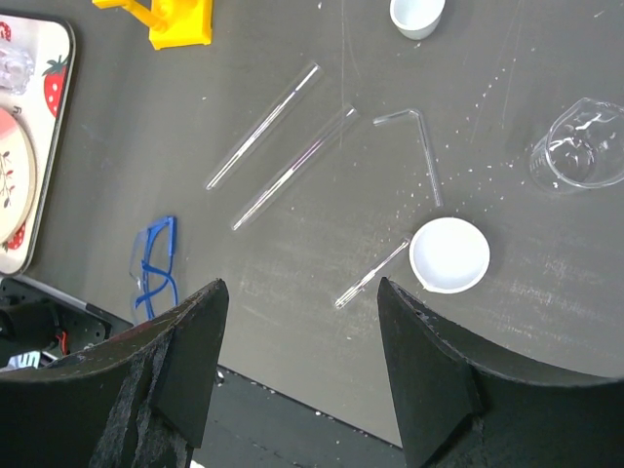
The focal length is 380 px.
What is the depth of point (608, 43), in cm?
31.1
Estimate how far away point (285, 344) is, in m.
0.40
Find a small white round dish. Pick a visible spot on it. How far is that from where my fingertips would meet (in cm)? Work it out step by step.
Where the fingertips would meet: at (302, 289), depth ≈ 14.9 cm
Small white round dish: at (449, 251), depth ≈ 33.6 cm
Forward = object depth − fingertip depth = 33.6 − 14.9 = 18.7 cm
Right of the fingertips ≈ 12.5 cm
Down from the fingertips ≈ -0.8 cm
Total distance = √(forward² + right² + down²) = √(18.7² + 12.5² + (-0.8)²) = 22.5 cm
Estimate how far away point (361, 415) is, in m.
0.38
